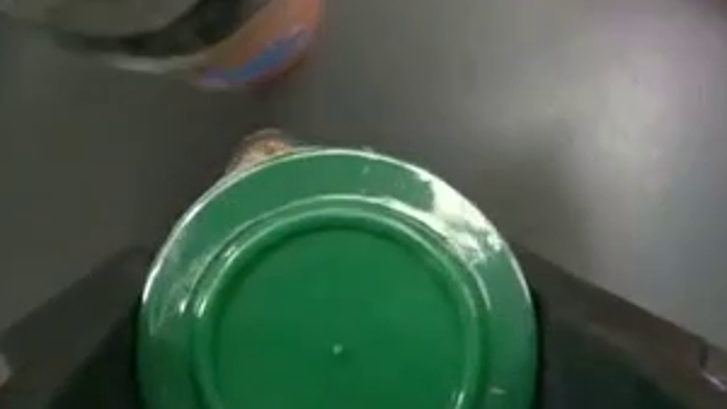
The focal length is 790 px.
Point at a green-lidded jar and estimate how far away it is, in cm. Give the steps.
Location: (338, 335)
Endpoints: (141, 337), (533, 364)
Apparent size = √((533 − 141)² + (364 − 337)²) = 393 px
Physical size ≈ 4.3 cm
Depth = focal length × physical size ÷ apparent size = 790 × 4.3 ÷ 393 = 8.6 cm
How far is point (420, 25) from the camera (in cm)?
19.3
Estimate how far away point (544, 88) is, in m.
0.189
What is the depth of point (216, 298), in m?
0.084
